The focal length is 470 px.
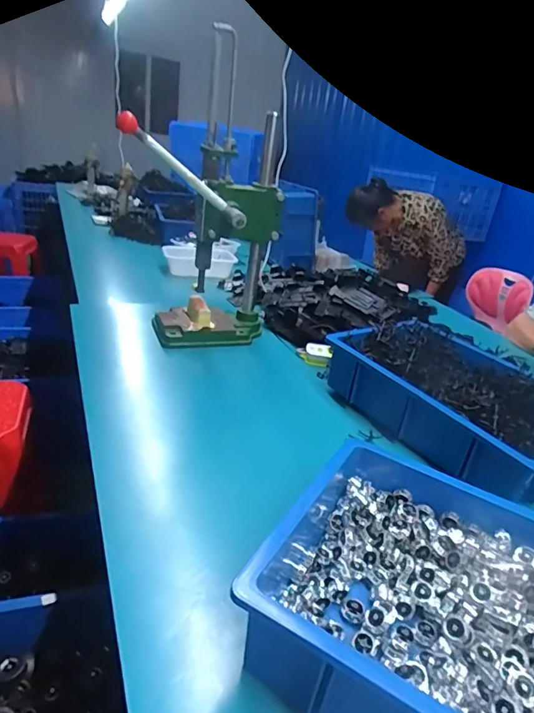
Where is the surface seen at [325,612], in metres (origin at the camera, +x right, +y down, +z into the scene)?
(0.063, 0.272, 0.502)

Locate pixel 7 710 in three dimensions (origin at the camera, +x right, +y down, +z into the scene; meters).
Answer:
(-0.324, 0.442, 0.590)

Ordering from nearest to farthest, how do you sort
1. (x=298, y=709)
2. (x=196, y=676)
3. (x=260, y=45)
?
(x=298, y=709) < (x=196, y=676) < (x=260, y=45)

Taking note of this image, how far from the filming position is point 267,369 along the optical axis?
3.651ft

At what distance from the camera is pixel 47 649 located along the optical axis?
2.187 feet

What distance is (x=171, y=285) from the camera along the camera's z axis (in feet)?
5.741

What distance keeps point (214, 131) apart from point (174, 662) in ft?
3.239

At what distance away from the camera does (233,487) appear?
1.006 meters

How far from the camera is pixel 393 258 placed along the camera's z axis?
2.664 m

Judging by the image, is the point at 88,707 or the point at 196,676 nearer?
the point at 196,676

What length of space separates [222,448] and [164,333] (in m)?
0.305

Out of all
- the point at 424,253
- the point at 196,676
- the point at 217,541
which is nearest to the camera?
the point at 196,676

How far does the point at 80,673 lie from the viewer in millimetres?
644

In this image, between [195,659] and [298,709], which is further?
[195,659]

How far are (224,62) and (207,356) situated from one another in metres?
0.645

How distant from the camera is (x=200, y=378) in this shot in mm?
1117

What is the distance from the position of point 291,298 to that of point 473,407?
0.705 meters

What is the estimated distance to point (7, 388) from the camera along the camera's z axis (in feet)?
4.322

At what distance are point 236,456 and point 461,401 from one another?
1.610 feet

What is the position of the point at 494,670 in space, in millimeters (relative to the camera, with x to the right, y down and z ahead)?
(216, 298, 449)

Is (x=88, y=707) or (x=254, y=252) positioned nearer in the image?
(x=88, y=707)

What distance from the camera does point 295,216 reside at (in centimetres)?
189.1

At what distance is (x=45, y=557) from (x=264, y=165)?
1.058m
